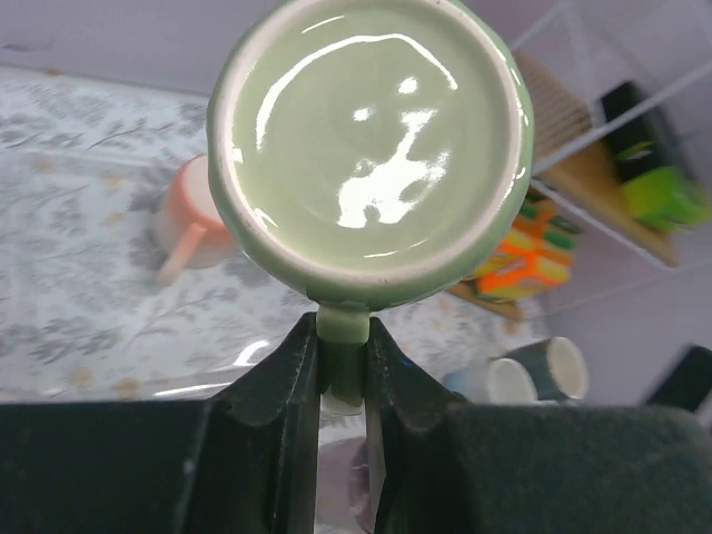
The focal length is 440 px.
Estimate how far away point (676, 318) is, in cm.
67.9
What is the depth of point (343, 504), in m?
0.385
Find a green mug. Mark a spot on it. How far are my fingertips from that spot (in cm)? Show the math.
Where the fingertips would meet: pixel (343, 323), depth ~ 14.9 cm
Green mug: pixel (372, 121), depth ~ 10.0 cm
Ahead = object depth - fingertip depth = 10.0 - 14.9 = -4.9 cm
Right of the fingertips ~ 0.7 cm
Down from the fingertips ~ -5.2 cm
Straight-line distance = sqrt(ahead**2 + right**2 + down**2) = sqrt((-4.9)**2 + 0.7**2 + (-5.2)**2) = 7.2 cm
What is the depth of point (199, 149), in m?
0.505
